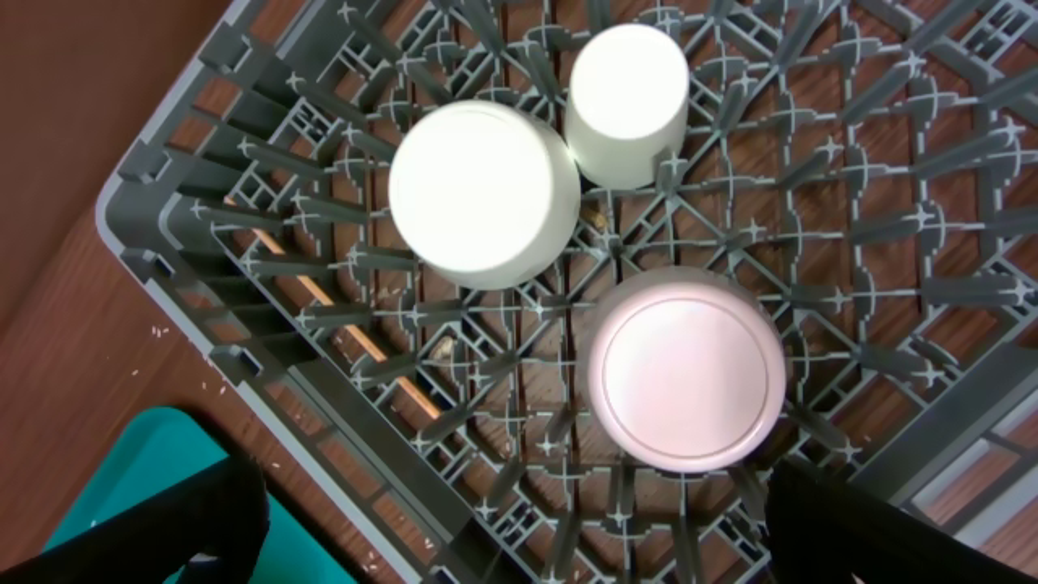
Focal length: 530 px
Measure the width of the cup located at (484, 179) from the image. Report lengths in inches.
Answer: 4.4 in.
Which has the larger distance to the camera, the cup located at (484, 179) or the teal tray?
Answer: The teal tray.
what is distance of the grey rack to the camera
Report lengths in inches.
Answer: 15.1 in.
